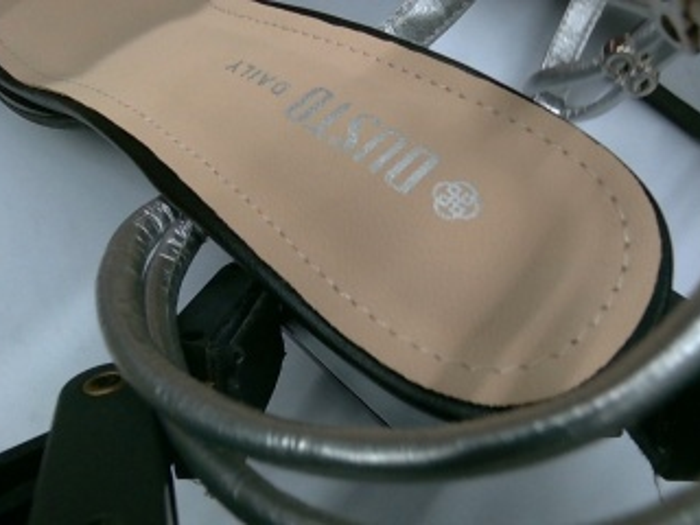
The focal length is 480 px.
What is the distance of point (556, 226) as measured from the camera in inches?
2.82

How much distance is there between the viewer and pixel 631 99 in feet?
0.52

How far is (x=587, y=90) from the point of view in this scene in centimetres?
14.7

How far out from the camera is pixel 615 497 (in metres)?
0.11

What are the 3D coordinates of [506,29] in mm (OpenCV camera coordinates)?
(57, -85, 169)

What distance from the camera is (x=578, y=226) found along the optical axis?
0.233 ft

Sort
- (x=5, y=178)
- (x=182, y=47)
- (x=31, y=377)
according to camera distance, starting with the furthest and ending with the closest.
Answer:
1. (x=5, y=178)
2. (x=31, y=377)
3. (x=182, y=47)

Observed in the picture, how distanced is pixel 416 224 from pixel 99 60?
3.37 inches

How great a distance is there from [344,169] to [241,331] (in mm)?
32

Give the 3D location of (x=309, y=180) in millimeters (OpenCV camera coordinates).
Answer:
(-7, -14, 84)

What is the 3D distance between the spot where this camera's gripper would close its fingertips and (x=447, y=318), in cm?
4.4

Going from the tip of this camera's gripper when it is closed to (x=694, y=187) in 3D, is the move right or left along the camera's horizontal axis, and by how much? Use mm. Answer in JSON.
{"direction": "right", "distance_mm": 94}

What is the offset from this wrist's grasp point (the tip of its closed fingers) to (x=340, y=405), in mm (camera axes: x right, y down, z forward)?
(-21, 27, 1)

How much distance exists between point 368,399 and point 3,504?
0.07 meters

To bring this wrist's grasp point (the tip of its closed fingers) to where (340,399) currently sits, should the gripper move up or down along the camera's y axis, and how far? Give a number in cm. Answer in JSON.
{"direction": "down", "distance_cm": 2.5}

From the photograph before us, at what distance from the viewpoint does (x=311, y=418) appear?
0.12 meters

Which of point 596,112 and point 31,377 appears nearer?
point 31,377

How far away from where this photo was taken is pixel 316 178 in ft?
0.27

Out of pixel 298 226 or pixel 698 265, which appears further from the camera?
pixel 698 265

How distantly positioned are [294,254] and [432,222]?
2.3 cm

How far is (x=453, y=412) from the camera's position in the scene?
0.205ft

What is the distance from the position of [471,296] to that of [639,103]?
5.35 inches

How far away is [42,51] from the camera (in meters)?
0.12

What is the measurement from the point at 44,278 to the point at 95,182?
31 millimetres

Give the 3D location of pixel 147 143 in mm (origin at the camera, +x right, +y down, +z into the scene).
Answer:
(-39, -23, 94)

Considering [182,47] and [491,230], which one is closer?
[491,230]

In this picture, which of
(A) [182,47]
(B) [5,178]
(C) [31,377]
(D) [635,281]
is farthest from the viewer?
(B) [5,178]
